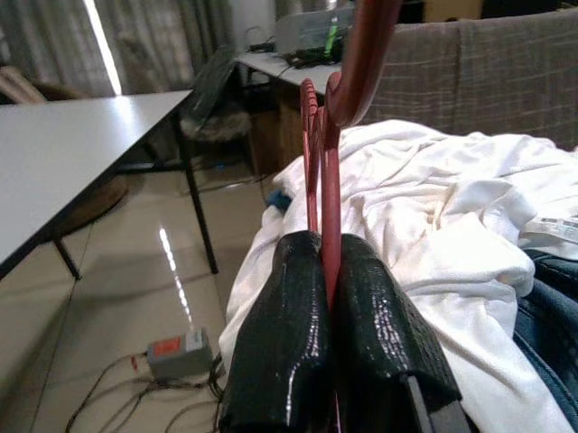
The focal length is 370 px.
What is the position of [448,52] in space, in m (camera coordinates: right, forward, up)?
(0.240, 0.545, 0.241)

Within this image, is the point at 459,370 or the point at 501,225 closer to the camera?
the point at 459,370

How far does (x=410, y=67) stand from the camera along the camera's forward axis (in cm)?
56.0

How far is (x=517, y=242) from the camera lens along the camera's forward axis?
0.838 feet

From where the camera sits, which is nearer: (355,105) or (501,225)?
(355,105)

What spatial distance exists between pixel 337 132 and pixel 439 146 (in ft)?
0.966

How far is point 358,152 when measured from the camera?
327mm

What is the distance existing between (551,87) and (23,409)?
132.4 centimetres

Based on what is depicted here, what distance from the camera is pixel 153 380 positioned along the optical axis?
979 mm

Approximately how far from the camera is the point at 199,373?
982 millimetres

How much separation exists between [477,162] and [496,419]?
221mm

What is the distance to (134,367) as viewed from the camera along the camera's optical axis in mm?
1015

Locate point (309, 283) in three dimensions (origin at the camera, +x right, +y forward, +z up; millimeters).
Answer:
(4, 68, -13)

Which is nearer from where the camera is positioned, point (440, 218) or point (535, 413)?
point (535, 413)

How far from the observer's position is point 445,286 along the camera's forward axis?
0.650 ft

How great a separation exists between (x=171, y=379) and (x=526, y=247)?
0.951m

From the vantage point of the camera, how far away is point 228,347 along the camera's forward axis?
260 millimetres
